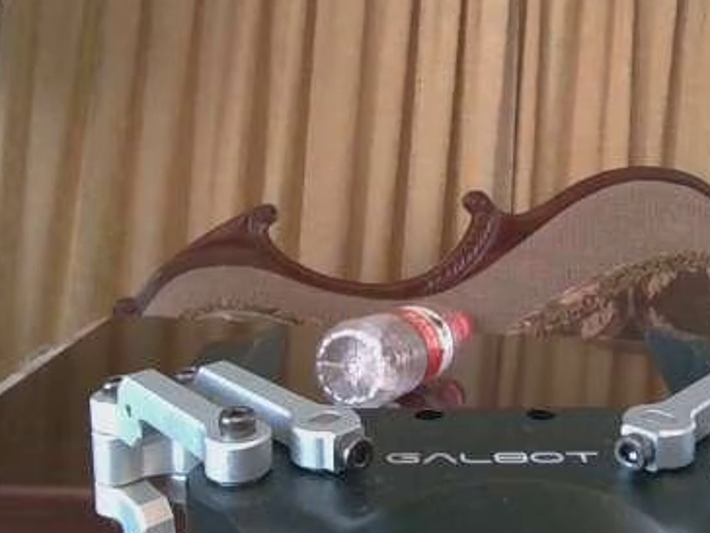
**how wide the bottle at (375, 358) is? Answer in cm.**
roughly 6 cm

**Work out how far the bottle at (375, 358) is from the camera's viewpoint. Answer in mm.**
Its depth is about 516 mm.

